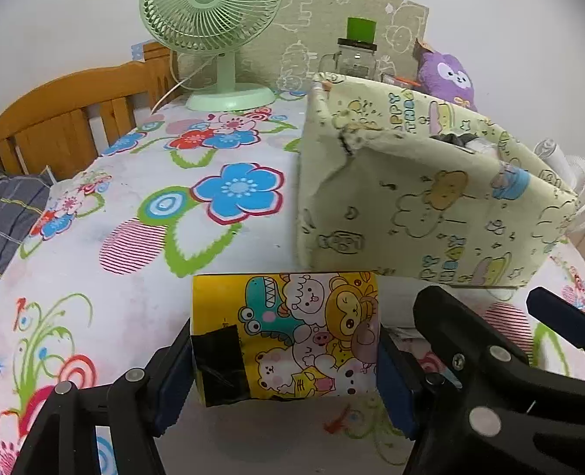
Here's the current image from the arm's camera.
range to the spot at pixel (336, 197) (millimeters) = 115
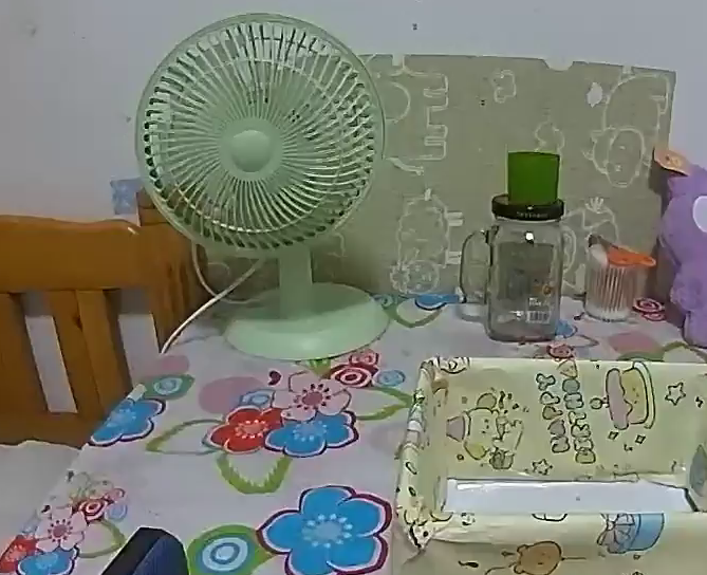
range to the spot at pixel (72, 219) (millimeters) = 820
